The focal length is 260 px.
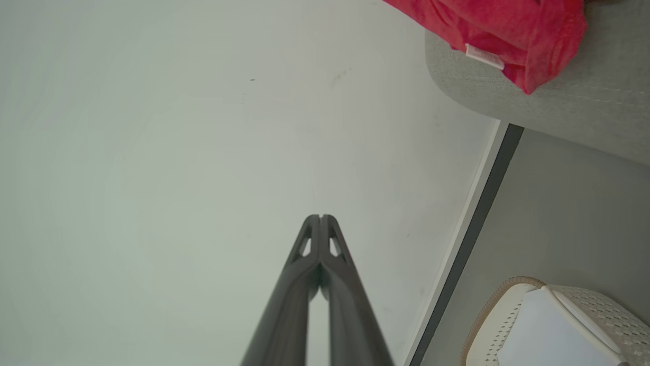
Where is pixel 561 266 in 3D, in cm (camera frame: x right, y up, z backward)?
(45.9, -16.1, -46.9)

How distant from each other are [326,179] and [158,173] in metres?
0.38

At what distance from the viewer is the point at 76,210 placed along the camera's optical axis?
0.59 metres

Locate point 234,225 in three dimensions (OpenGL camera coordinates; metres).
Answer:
(-0.226, -0.105, -0.626)

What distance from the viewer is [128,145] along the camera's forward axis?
0.55m

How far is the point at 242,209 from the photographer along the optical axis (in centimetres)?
61.3

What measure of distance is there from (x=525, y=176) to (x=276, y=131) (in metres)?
0.57

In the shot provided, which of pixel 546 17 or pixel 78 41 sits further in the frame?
pixel 78 41

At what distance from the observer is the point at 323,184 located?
0.60 metres

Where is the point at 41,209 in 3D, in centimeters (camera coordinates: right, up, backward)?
(-68.1, -6.1, -57.9)

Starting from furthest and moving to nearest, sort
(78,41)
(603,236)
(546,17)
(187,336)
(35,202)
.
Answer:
(187,336), (35,202), (78,41), (603,236), (546,17)

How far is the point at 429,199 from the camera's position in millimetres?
634

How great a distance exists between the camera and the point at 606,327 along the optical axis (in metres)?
0.29

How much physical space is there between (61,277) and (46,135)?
1.309 feet

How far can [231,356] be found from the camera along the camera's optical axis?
31.07 inches

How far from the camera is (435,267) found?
0.71 meters

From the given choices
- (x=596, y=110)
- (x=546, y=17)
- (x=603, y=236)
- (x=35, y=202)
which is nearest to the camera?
(x=546, y=17)

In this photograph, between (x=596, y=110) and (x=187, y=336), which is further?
(x=187, y=336)

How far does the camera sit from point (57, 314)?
69.1 centimetres

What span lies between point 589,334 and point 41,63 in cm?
100.7

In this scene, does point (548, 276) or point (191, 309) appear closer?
point (548, 276)

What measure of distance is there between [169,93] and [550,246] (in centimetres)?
82.5

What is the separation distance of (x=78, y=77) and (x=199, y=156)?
10.40 inches
